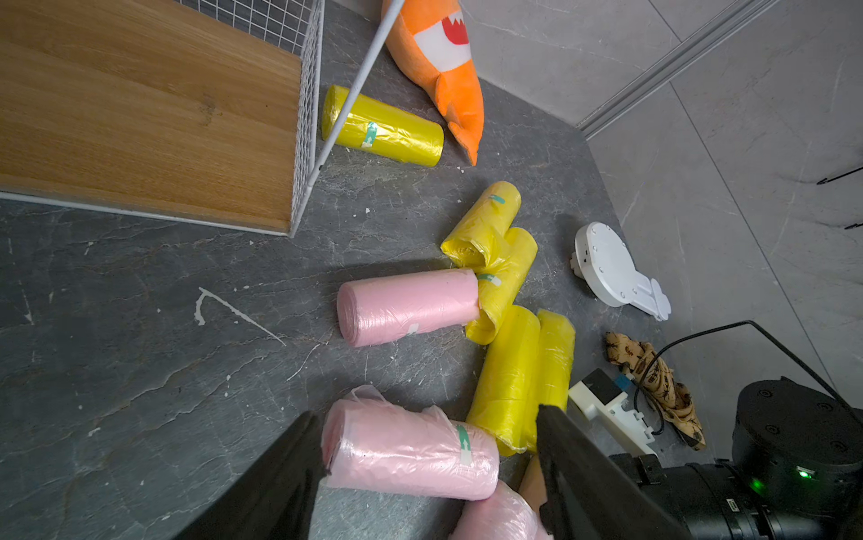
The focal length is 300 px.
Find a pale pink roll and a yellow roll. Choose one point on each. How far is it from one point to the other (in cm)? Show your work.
Pale pink roll: at (388, 308), depth ≈ 24.0 cm
Yellow roll: at (499, 406), depth ≈ 26.8 cm
Difference in the image plane ≈ 12.8 cm
Depth difference = 26.8 − 24.0 = 2.8 cm
Straight-line distance = √(difference in the image plane² + depth difference²) = √(12.8² + 2.8²) = 13.1 cm
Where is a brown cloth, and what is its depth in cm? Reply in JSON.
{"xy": [630, 355], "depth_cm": 46.4}
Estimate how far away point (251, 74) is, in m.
0.279
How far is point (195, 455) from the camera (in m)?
0.181
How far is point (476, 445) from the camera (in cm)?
23.8
